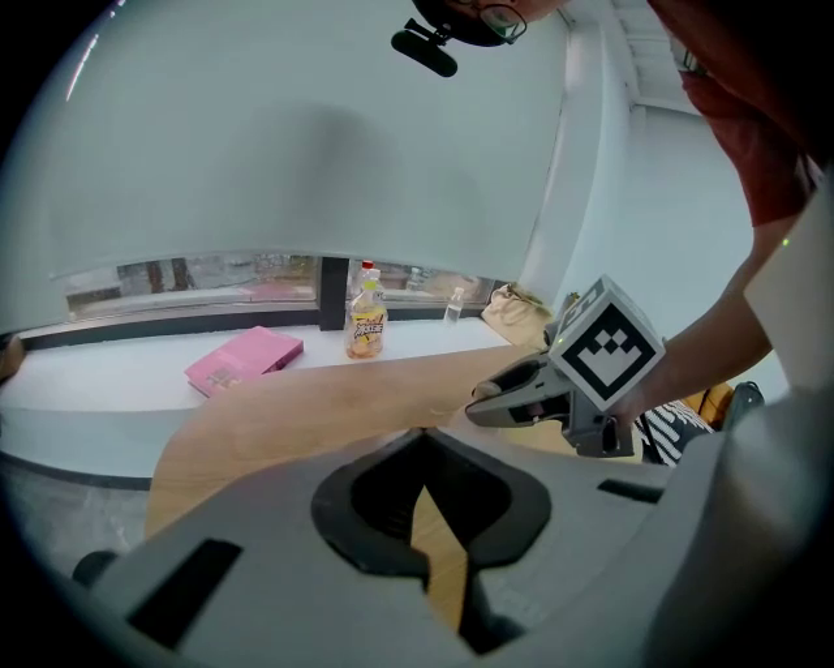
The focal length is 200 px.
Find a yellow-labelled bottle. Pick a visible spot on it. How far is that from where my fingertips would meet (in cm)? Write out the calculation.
Where the fingertips would meet: at (430, 422), depth ≈ 11.0 cm
Yellow-labelled bottle: at (366, 318), depth ≈ 46.0 cm
Ahead = object depth − fingertip depth = 46.0 − 11.0 = 35.0 cm
Right of the fingertips ≈ -12.7 cm
Down from the fingertips ≈ -8.3 cm
Total distance = √(ahead² + right² + down²) = √(35.0² + (-12.7)² + (-8.3)²) = 38.1 cm
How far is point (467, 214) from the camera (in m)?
0.612
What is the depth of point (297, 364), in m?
0.445
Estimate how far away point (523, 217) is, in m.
0.767
